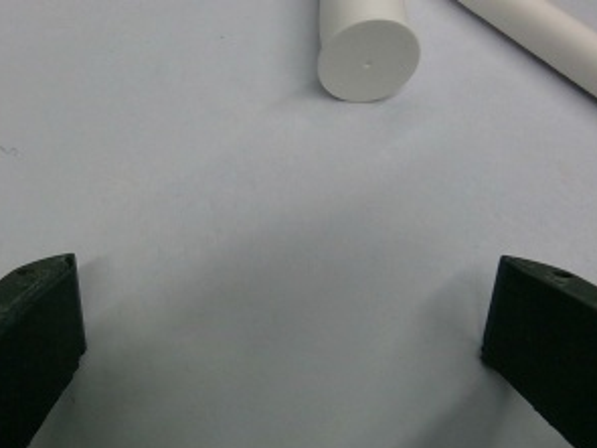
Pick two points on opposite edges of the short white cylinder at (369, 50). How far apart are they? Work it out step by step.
Physical size ≈ 2.5 cm
Opposite edges: (322, 50), (419, 50)
Size in pixels = 419 − 322 = 97 px
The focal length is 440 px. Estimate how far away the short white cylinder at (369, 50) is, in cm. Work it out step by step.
Distance from the camera = focal length × physical size ÷ size in pixels = 440 × 2.5 ÷ 97 = 11.3 cm
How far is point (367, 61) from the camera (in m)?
0.12
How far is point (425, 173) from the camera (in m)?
0.12
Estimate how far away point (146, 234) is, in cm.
11.1
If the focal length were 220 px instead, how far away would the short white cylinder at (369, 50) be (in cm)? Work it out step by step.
Distance from the camera = focal length × physical size ÷ size in pixels = 220 × 2.5 ÷ 97 = 5.7 cm
